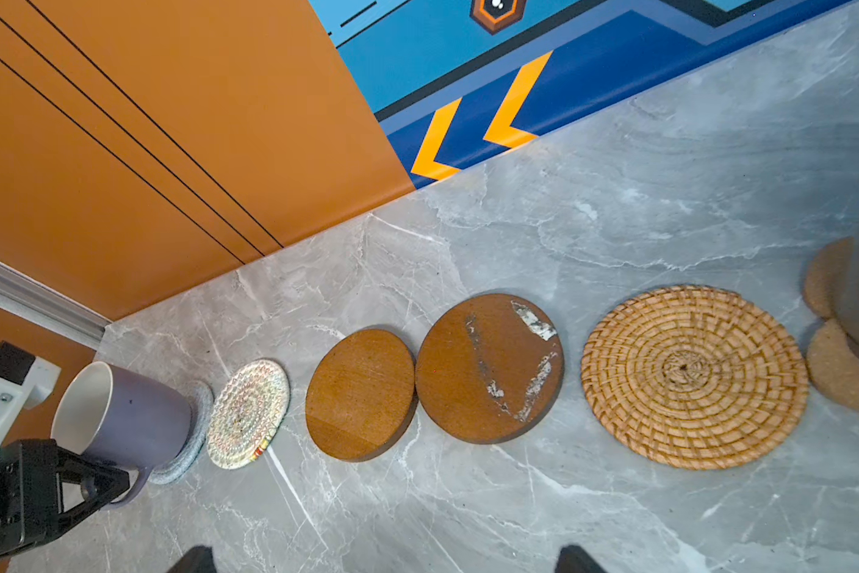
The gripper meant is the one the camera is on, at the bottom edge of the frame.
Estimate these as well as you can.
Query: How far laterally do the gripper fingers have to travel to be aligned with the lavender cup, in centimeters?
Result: 23.0 to the left
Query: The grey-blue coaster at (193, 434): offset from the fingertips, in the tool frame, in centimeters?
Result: 20.5 to the left, then 19.9 down, then 28.4 forward
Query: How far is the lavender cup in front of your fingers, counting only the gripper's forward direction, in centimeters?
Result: 24.7
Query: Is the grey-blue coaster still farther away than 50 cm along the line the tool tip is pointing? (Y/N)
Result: N
